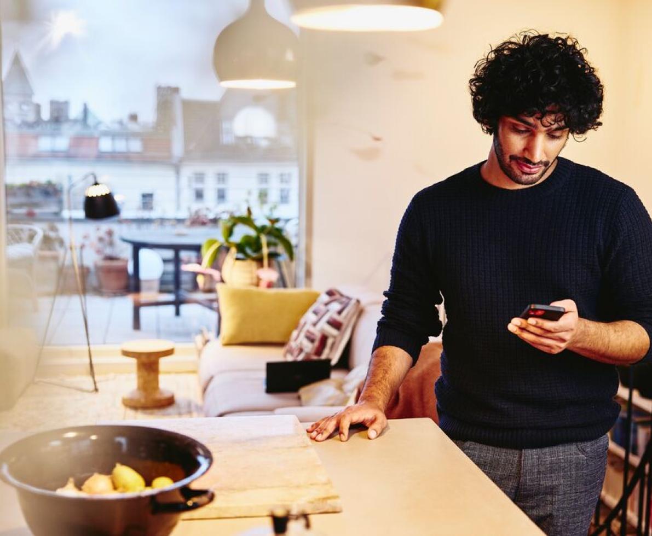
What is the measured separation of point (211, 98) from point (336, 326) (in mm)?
1721

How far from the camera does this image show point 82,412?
12.8ft

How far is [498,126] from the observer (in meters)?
1.41

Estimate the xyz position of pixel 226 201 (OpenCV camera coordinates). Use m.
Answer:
(-0.57, -0.38, 4.66)

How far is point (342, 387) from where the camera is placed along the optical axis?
3.00 metres

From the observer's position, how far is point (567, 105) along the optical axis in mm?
1326

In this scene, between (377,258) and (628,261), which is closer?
(628,261)

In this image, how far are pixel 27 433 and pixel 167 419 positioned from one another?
219 millimetres

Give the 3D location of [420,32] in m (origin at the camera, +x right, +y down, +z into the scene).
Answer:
(0.50, -1.24, 4.27)

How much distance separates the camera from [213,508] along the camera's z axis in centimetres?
92

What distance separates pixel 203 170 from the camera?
464 cm

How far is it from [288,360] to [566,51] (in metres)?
2.29

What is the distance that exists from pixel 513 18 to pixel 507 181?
3.11 metres

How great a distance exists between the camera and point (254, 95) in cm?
466

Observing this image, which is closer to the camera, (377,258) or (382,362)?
(382,362)

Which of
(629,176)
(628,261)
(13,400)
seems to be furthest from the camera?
(629,176)

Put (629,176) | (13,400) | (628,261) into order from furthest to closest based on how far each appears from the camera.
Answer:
(629,176) > (628,261) > (13,400)

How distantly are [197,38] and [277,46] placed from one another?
3.07 m

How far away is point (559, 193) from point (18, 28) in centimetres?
269

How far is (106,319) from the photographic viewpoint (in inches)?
184

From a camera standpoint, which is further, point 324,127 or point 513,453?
point 324,127

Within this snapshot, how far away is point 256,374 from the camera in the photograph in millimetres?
3477

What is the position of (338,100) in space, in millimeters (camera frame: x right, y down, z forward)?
(68, -900, 4336)
